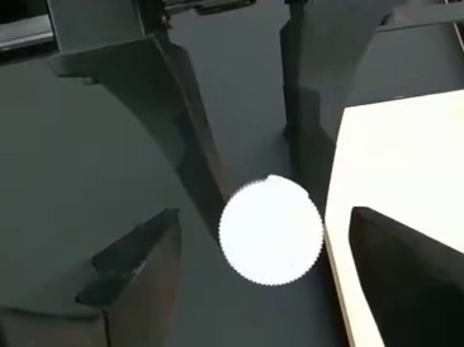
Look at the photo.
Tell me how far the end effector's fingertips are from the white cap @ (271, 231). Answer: Approximately 0.2 inches.
